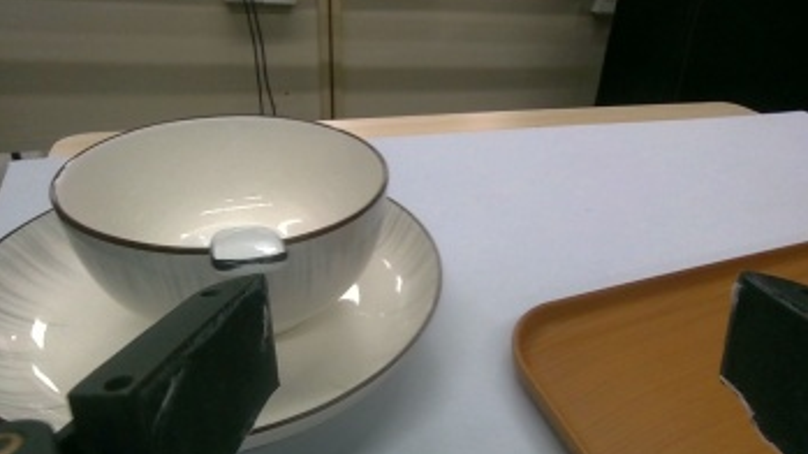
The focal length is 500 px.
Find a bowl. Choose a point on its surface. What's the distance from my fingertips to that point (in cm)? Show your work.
Where the fingertips would meet: at (492, 295), depth: about 11.4 cm
Bowl: at (202, 200), depth: about 22.6 cm
Forward = object depth - fingertip depth = 22.6 - 11.4 = 11.2 cm
Right of the fingertips: about -12.1 cm
Down from the fingertips: about -3.5 cm
Straight-line distance = sqrt(forward^2 + right^2 + down^2) = sqrt(11.2^2 + (-12.1)^2 + (-3.5)^2) = 16.9 cm
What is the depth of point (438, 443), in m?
0.184
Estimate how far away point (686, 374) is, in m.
0.223
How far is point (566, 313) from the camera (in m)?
0.243
